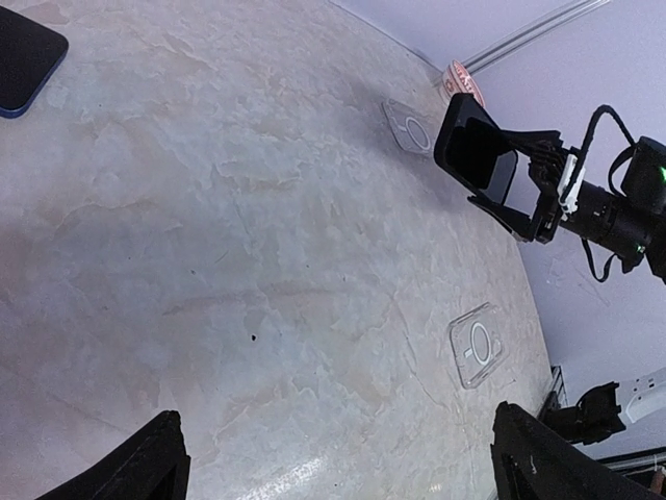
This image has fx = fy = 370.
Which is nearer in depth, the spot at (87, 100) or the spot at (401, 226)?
spot at (87, 100)
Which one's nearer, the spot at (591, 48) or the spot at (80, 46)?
spot at (80, 46)
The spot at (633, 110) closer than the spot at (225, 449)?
No
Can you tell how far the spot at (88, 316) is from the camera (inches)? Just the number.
5.9
